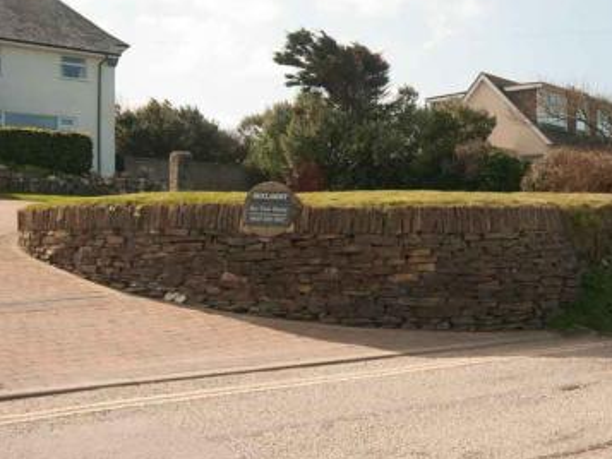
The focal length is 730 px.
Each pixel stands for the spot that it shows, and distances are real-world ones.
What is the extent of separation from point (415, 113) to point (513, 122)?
30.8ft

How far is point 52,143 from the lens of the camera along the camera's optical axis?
2744cm

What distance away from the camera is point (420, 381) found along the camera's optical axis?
709cm

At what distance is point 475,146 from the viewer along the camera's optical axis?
28.4 metres

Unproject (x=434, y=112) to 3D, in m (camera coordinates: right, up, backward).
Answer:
(5.30, 4.83, -29.78)

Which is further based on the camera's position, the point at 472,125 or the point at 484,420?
the point at 472,125

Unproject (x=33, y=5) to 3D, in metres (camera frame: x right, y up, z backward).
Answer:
(-12.45, 10.27, -34.43)

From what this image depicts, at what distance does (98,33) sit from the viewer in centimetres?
3481

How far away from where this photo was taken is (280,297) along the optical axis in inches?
406

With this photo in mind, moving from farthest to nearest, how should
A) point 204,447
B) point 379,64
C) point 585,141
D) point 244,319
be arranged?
point 379,64
point 585,141
point 244,319
point 204,447

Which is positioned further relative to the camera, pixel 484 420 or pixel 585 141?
pixel 585 141

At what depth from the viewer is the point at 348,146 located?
95.5ft

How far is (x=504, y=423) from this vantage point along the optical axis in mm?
5495

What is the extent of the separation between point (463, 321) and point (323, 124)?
2024 cm

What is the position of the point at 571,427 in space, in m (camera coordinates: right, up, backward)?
(2.00, -1.49, -5.37)

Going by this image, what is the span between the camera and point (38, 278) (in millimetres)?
11378

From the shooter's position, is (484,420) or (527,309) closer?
(484,420)

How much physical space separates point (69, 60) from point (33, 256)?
22.6 meters

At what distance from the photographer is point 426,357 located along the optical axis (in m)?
8.42

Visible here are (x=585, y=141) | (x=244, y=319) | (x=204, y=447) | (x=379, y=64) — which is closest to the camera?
(x=204, y=447)

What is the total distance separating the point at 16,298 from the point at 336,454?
267 inches

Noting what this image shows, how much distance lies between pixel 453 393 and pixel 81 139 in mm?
24110

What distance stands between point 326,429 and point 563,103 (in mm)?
30553
